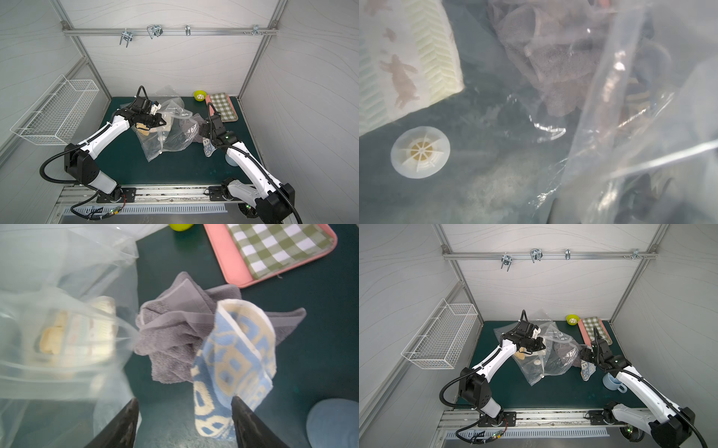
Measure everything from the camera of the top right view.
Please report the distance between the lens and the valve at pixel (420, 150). About 23.8 cm.
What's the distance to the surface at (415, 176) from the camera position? About 23.8 cm.
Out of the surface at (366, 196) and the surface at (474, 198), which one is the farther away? The surface at (474, 198).
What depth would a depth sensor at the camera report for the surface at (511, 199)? About 30.0 cm.
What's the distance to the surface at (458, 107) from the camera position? About 25.6 cm.
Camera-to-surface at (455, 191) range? About 26.1 cm.
